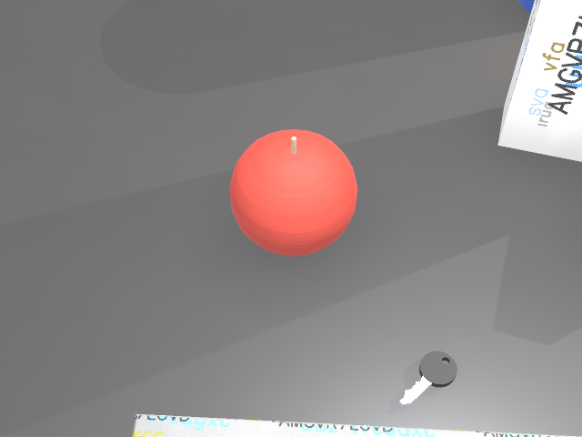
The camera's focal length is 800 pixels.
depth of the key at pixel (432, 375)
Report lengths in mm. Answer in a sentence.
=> The photo places the key at pixel (432, 375) at a depth of 396 mm.
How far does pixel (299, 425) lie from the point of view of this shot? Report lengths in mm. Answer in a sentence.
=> Seen from the camera, pixel (299, 425) lies at a depth of 311 mm.
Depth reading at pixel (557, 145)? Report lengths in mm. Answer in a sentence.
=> The range from the camera to pixel (557, 145) is 484 mm.
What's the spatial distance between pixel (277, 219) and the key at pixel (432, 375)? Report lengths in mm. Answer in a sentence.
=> Between pixel (277, 219) and the key at pixel (432, 375), the distance is 108 mm.
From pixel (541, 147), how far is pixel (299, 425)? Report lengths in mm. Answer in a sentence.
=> The direct distance between pixel (541, 147) and pixel (299, 425) works out to 263 mm.
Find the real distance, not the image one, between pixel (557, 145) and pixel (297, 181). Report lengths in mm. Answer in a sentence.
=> Taking depth into account, pixel (557, 145) and pixel (297, 181) are 181 mm apart.
